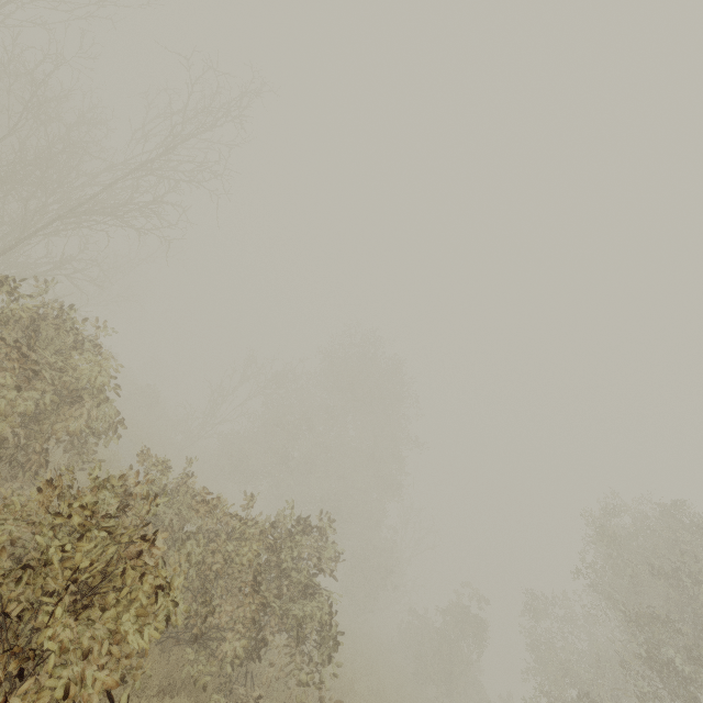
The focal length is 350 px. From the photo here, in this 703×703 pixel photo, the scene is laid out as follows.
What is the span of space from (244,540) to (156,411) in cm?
2862

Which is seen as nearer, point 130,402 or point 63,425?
point 63,425

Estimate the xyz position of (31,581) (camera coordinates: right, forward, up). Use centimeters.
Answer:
(-273, 299, -196)

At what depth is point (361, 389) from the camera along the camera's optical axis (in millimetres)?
27922

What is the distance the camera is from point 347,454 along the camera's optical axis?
1240 inches

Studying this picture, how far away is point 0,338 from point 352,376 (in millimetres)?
26032

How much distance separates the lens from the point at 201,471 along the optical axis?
2694cm

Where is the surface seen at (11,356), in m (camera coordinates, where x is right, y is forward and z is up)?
(-5.81, 6.01, -0.08)

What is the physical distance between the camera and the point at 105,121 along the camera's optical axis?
18.8 m

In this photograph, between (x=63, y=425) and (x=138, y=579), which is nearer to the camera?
(x=138, y=579)

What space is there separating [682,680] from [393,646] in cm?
2213

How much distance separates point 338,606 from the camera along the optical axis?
21.2m

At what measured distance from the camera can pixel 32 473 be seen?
6828 mm

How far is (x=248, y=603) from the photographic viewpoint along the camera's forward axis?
620 cm

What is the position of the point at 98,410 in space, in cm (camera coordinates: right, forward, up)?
(-538, 747, -125)

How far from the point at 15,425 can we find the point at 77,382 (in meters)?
1.28

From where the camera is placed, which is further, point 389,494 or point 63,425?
point 389,494

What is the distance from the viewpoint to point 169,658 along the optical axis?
20.2 ft

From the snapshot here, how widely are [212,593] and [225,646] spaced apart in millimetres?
1040

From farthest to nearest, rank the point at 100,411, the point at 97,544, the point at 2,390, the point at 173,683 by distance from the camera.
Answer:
the point at 100,411 > the point at 173,683 > the point at 2,390 > the point at 97,544

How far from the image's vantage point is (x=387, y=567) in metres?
25.1

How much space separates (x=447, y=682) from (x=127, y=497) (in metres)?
23.6

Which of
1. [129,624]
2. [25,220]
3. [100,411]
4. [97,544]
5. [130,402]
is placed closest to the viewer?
[129,624]
